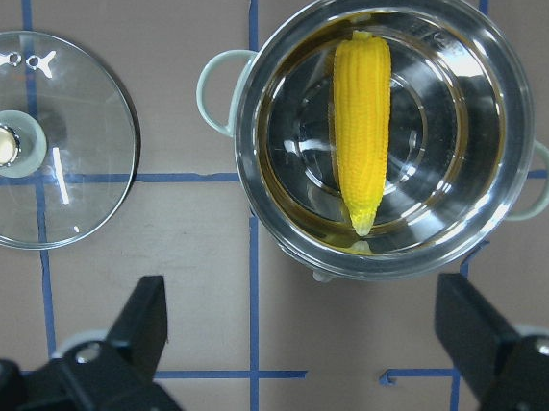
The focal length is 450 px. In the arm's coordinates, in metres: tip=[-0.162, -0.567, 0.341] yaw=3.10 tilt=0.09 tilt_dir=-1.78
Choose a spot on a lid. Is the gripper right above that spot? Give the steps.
Lid: pixel (44, 136)
Where the gripper would land: (281, 184)
Gap right in the image ≈ -0.243 m
Gap up in the image ≈ 0.050 m
Image right, in the arm's axes = (cos(yaw), sin(yaw)) = (cos(3.10), sin(3.10)) = (-0.999, 0.042)
Image up, in the arm's axes = (-sin(yaw), cos(yaw)) = (-0.042, -0.999)
Move = gap right × image right + gap up × image up = -0.243 × (-0.999, 0.042) + 0.050 × (-0.042, -0.999) = (0.241, -0.060) m
New position = tip + move = (-0.162, -0.567) + (0.241, -0.060) = (0.079, -0.627) m
Distance to move = √(0.241² + (-0.060)²) = 0.248 m
Lined up (within 0.02 m)? 0.248 ≥ 0.02, so no
